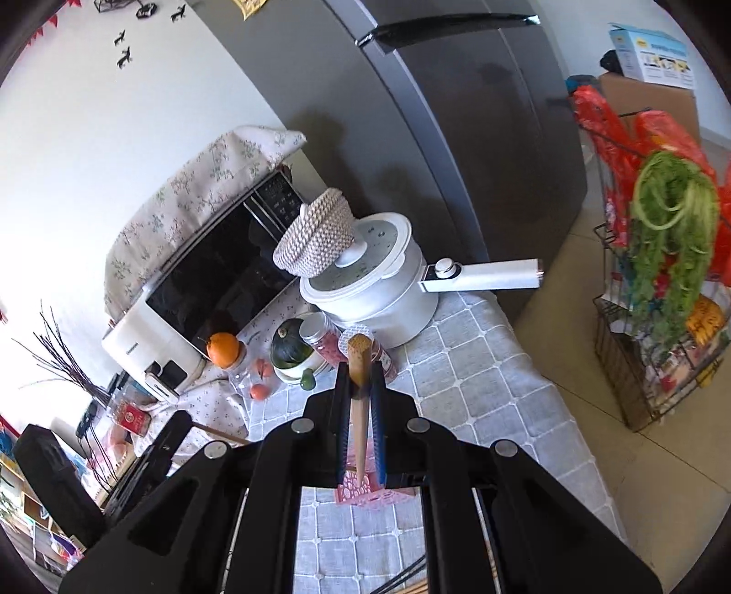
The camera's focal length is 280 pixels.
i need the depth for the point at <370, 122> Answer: Estimated at 50.8 cm.
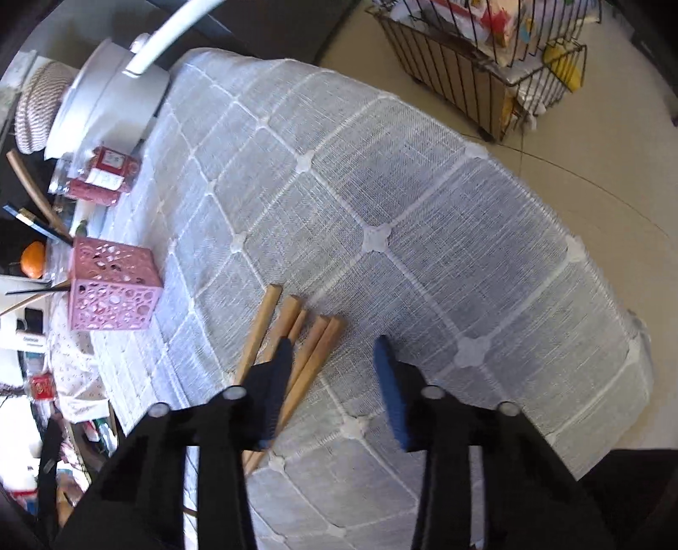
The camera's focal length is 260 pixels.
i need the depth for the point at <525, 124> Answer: Estimated at 30.2 cm.
